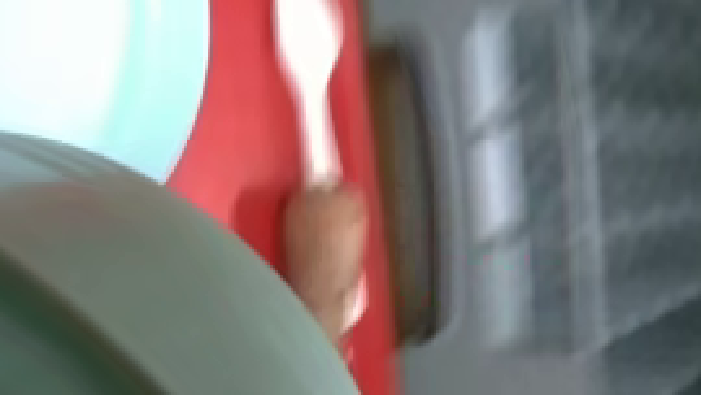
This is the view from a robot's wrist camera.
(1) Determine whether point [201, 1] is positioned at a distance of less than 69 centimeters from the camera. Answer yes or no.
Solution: yes
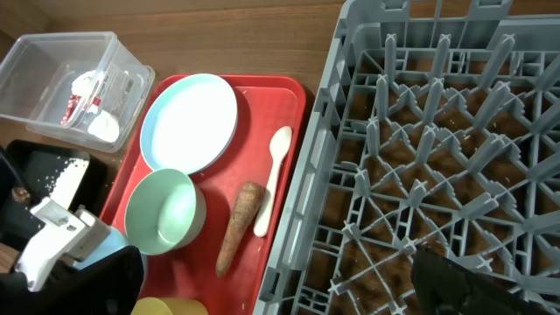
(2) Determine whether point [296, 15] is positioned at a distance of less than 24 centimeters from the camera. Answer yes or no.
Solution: no
